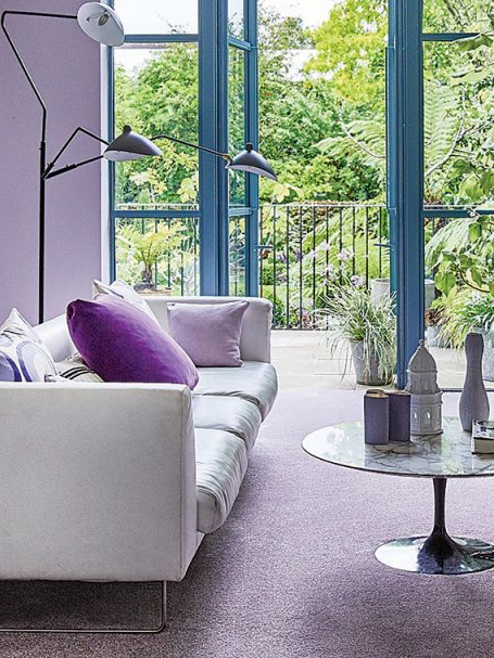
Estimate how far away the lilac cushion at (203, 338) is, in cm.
496.5
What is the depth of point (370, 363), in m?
6.719
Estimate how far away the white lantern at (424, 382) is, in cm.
361.1
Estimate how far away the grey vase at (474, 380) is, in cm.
366.8
